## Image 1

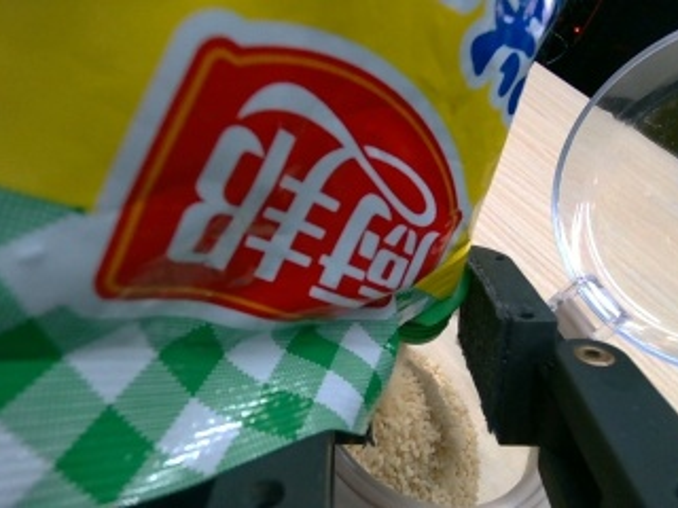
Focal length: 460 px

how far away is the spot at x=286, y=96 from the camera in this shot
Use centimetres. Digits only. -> 6.2
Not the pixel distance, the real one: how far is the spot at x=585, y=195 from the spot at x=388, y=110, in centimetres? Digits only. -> 8.5
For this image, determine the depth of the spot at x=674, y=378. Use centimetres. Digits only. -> 25.5
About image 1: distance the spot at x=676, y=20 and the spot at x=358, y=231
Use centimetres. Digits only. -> 192.3
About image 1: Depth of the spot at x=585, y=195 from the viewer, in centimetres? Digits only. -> 12.6
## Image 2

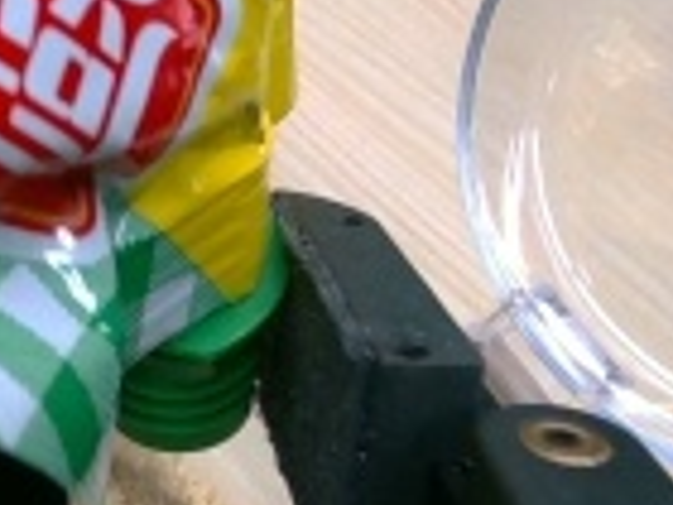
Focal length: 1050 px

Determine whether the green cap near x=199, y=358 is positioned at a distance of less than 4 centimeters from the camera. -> No.
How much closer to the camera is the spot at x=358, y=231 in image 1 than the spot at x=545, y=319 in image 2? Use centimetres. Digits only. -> 6.3
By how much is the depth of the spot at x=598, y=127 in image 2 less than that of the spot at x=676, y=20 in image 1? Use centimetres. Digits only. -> 128.7
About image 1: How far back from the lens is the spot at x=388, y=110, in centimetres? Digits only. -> 7.0
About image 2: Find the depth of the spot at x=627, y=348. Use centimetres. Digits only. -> 14.0
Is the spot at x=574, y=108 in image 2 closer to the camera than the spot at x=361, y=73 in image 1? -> No.
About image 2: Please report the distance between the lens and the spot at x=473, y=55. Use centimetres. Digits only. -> 14.1
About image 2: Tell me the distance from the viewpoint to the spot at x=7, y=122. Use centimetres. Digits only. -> 5.7
